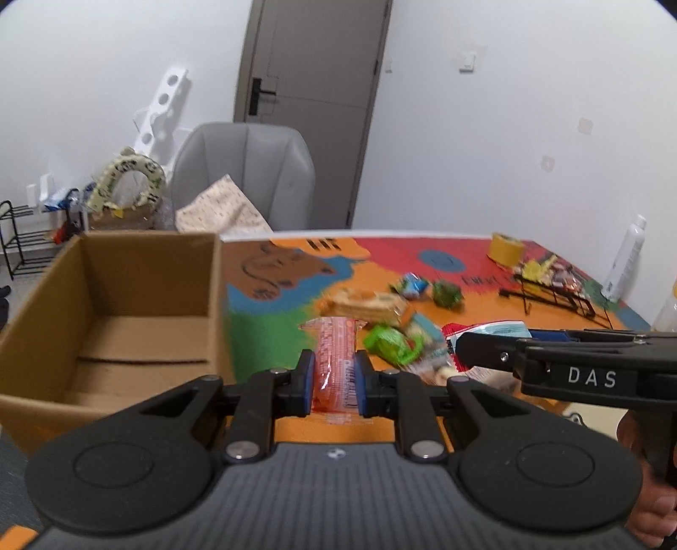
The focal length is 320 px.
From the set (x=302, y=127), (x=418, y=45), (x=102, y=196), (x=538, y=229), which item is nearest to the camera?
(x=538, y=229)

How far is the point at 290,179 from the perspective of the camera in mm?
981

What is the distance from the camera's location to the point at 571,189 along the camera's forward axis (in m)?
0.753

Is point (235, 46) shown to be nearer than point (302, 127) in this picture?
Yes

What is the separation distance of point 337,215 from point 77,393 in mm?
2066

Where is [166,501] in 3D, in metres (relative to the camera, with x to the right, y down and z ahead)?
(-0.030, 0.038, 0.040)

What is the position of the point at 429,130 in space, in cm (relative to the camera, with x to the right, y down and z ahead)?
(45.8, -74.8, 137.5)

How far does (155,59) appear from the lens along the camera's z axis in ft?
3.941

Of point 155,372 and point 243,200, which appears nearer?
point 155,372

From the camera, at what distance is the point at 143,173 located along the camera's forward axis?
132.1cm

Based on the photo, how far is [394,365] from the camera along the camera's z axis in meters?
0.305

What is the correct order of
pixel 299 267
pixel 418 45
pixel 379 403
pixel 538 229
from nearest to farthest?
pixel 379 403
pixel 299 267
pixel 538 229
pixel 418 45

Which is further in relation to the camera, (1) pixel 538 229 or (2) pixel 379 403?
(1) pixel 538 229

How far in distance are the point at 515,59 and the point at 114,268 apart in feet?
4.416

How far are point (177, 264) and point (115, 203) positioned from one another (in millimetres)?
1468

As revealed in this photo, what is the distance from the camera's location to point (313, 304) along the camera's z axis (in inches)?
15.08

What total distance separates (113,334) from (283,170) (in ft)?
2.764

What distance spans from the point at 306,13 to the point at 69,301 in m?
1.976

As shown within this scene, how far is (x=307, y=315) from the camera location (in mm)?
363

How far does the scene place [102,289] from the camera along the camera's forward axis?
0.265 m

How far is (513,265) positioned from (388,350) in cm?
45.4

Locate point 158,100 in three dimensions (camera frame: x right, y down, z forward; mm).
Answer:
(-959, -988, 1295)

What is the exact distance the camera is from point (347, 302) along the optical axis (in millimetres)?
352
